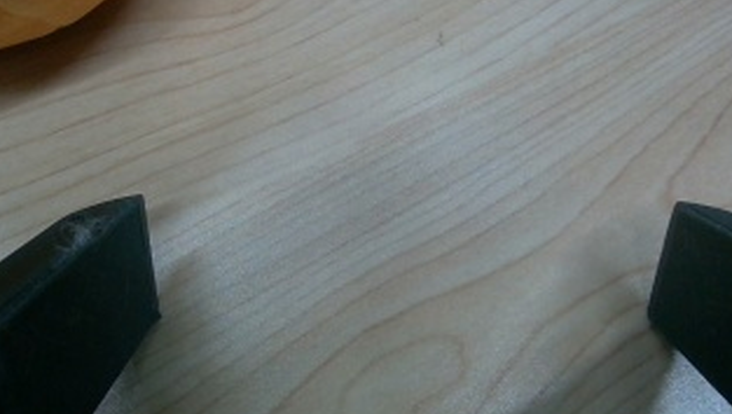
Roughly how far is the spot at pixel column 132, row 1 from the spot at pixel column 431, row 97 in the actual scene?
It comes to 8.0 centimeters.
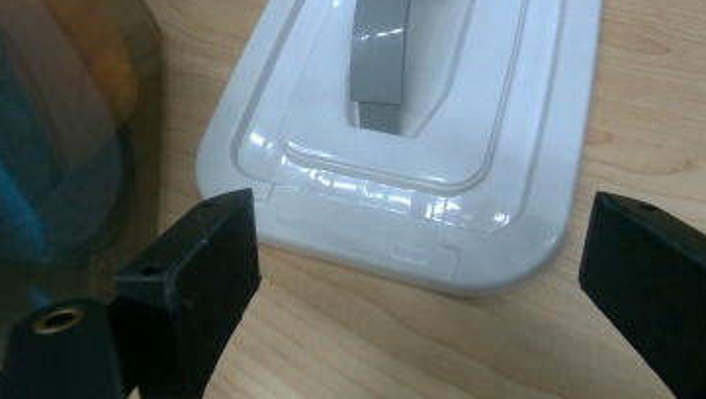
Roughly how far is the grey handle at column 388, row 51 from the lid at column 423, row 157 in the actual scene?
It comes to 4.7 centimeters.
